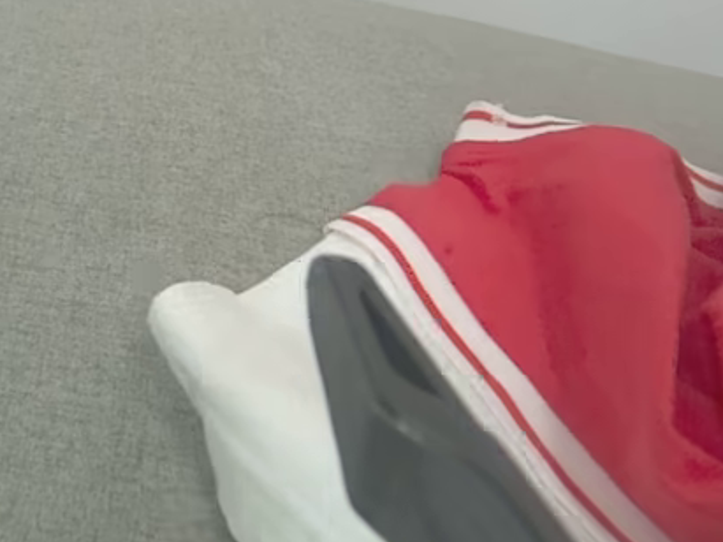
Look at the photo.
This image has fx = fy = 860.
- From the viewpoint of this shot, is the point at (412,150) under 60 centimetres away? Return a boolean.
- True
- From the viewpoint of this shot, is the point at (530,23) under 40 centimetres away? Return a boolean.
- False
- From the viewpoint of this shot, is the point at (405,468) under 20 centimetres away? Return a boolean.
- True
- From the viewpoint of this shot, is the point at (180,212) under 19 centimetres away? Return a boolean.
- False
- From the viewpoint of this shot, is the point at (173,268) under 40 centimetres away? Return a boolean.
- True
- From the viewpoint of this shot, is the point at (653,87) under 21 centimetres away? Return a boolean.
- False
